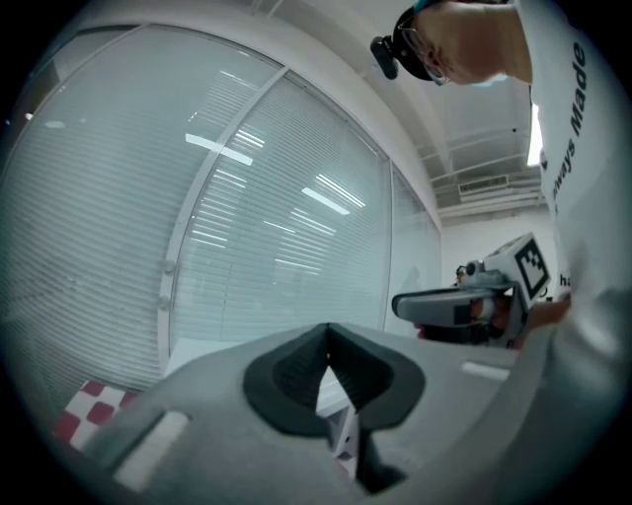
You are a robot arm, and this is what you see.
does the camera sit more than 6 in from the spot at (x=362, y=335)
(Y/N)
N.

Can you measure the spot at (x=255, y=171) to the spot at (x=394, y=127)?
Around 2163 mm.

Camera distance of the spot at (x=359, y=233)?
Around 868 mm.

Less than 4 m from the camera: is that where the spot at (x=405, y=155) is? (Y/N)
Y.

